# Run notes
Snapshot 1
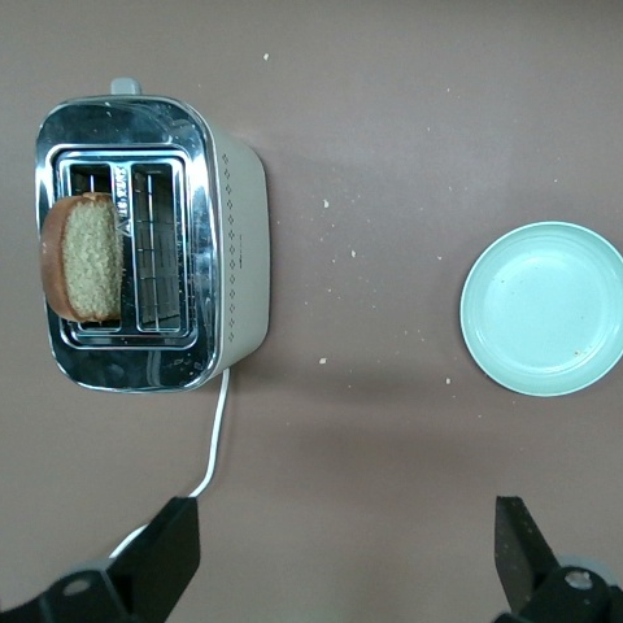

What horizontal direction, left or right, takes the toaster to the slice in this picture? left
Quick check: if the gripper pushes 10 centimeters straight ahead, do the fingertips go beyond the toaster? no
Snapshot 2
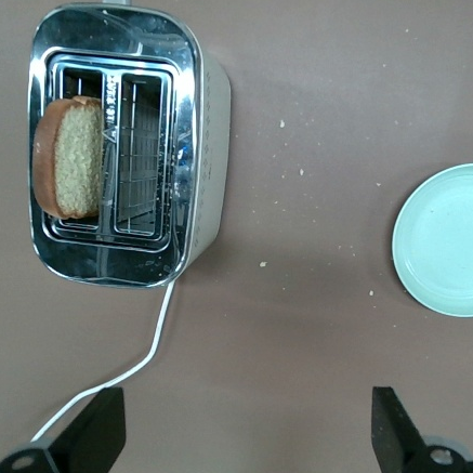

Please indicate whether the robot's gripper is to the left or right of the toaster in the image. right
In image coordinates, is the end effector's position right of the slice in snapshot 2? yes
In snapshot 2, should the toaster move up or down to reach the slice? down
